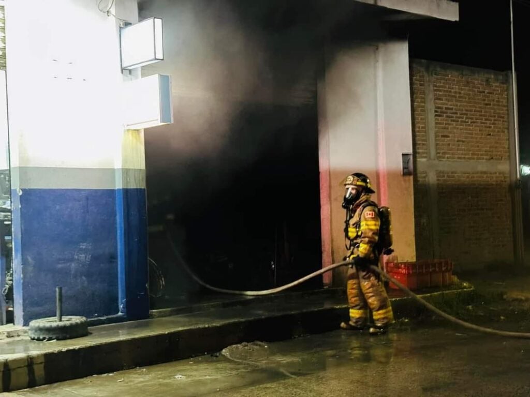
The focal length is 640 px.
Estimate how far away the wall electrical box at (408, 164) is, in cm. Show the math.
Edge pixels: (407, 152), (407, 176)
Real size ≈ 39.9 cm
Apparent size = 176 - 152 = 24 px
Depth = focal length × real size / apparent size = 640 × 39.9 / 24 = 1064.0 cm
